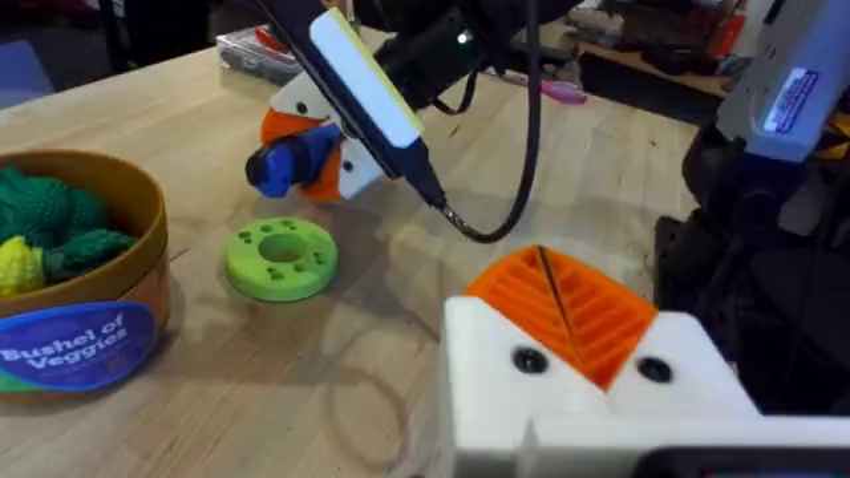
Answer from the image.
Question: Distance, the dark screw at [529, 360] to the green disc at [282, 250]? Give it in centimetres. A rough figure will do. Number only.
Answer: 33

